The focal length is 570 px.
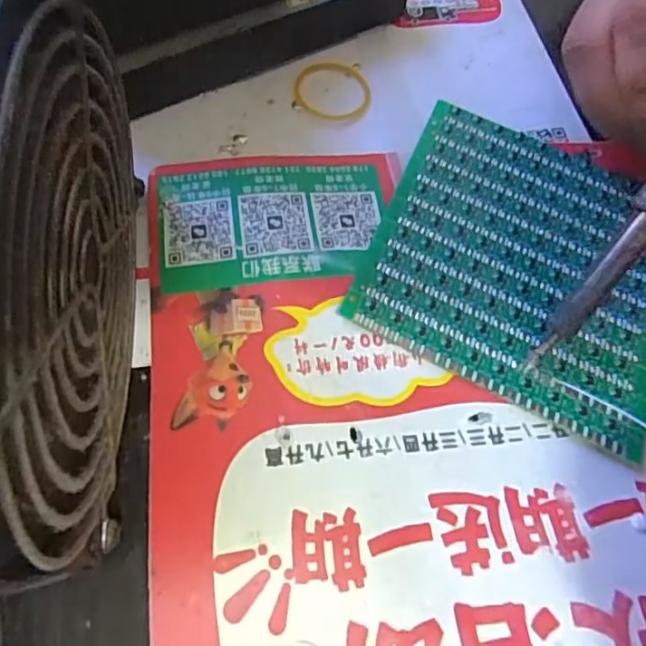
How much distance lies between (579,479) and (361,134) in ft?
0.438

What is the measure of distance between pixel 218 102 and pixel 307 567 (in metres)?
0.162

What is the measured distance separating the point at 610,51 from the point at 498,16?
0.304 feet

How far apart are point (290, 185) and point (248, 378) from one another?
0.070m

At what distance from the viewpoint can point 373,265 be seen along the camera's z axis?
0.636ft

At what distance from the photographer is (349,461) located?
6.85 inches

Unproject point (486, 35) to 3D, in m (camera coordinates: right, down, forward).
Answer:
(0.074, -0.131, 0.246)

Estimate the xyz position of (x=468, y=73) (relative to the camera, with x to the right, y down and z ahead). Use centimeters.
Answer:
(6.3, -10.8, 23.7)

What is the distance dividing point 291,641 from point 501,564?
0.058 m

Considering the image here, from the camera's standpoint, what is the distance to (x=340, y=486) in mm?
171

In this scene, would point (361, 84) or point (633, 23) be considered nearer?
point (633, 23)

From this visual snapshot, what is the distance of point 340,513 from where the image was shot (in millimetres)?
169

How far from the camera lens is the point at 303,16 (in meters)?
0.207

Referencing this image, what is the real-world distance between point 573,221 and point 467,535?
11.1 cm

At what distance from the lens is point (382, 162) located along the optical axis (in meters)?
0.212

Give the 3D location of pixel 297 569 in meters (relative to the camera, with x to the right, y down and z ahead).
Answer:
(-0.008, 0.060, 0.163)

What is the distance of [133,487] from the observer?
0.551 ft

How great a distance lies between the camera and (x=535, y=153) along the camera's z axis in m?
0.216

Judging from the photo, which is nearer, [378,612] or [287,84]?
[378,612]

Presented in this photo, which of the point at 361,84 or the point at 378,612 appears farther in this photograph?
the point at 361,84

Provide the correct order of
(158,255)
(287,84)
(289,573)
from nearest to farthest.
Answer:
(289,573)
(158,255)
(287,84)

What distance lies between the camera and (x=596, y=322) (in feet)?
0.654

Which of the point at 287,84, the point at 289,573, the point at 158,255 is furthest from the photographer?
the point at 287,84
